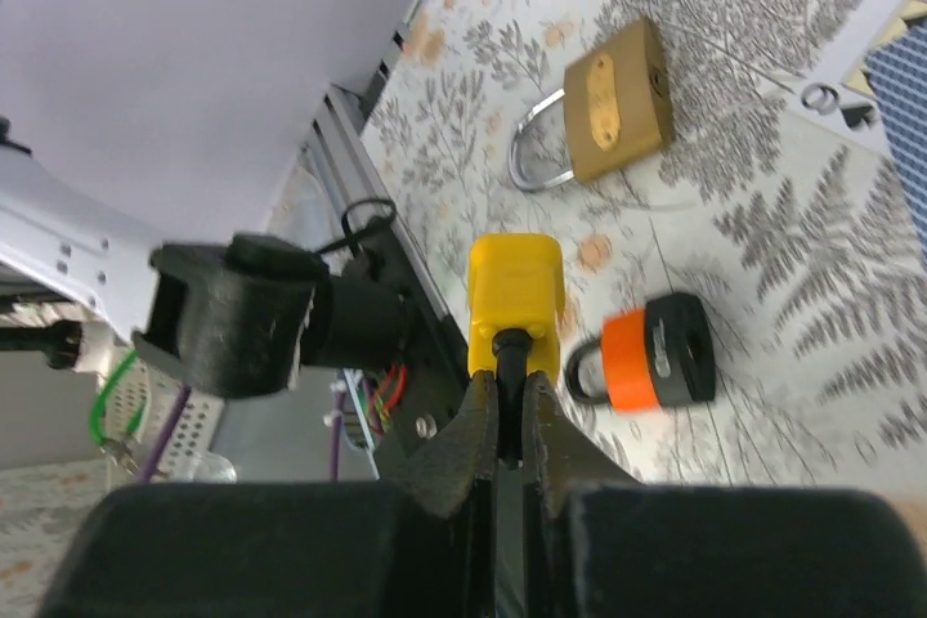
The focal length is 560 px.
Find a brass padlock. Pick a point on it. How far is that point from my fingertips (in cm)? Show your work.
Where the fingertips would meet: pixel (512, 384), depth ~ 14.9 cm
Brass padlock: pixel (617, 106), depth ~ 25.5 cm
Forward = object depth - fingertip depth = 25.5 - 14.9 = 10.6 cm
Right of the fingertips ~ 4.8 cm
Down from the fingertips ~ -11.4 cm
Straight-line distance = sqrt(forward**2 + right**2 + down**2) = sqrt(10.6**2 + 4.8**2 + (-11.4)**2) = 16.3 cm
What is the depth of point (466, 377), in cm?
33.5
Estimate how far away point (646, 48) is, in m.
0.249
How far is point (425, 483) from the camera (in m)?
0.075
